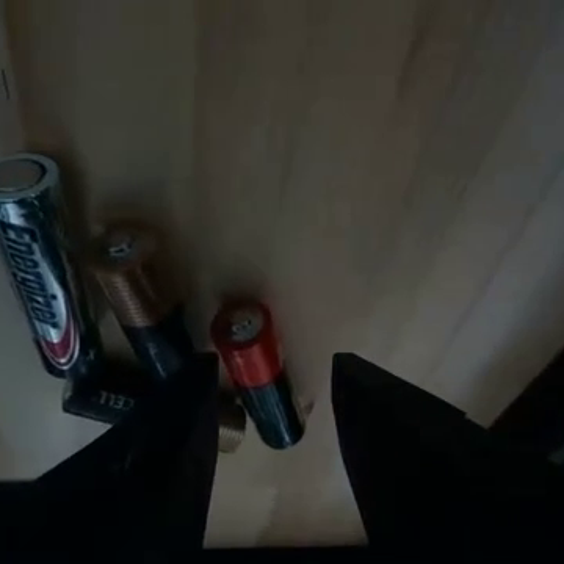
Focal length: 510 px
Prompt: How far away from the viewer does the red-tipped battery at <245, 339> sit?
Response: 0.113 metres

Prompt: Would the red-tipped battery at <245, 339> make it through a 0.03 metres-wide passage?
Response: Yes

